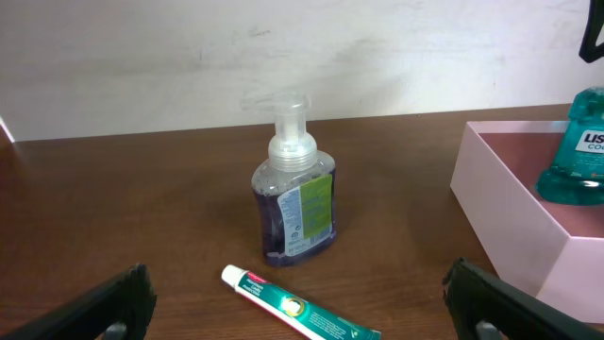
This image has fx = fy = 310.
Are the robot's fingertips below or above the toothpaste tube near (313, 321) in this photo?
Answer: above
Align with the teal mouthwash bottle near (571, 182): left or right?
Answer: right
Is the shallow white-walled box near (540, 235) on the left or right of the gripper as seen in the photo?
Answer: right
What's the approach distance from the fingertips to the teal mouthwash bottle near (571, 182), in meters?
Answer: around 0.21m
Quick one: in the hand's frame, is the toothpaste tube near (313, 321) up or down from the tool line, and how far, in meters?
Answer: 0.14m down
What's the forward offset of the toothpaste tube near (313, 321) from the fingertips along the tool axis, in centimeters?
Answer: around 9cm
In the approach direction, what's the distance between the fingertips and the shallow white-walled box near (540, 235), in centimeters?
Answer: around 10cm
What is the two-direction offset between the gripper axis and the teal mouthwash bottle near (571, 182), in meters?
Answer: 0.28m to the right, then 0.08m down
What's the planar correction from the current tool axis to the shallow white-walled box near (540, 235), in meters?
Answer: 0.17m to the right, then 0.07m down
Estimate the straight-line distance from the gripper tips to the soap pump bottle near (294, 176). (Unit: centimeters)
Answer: around 16cm
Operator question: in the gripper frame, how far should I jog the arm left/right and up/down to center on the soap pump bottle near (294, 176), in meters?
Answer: 0.01m to the left, then 0.04m down
